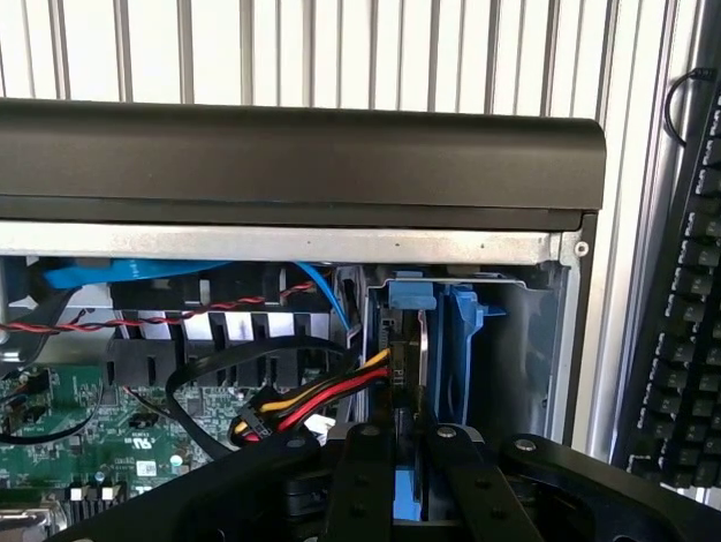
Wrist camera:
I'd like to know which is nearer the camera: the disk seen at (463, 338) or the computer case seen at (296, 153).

the computer case

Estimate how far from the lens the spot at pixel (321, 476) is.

about 9.5cm

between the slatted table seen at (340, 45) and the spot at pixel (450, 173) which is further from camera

the slatted table seen at (340, 45)

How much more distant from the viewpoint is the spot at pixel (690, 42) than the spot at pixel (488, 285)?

about 10.1cm

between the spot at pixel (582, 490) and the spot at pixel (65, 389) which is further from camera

the spot at pixel (65, 389)

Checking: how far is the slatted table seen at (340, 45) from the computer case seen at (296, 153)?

about 19.5cm

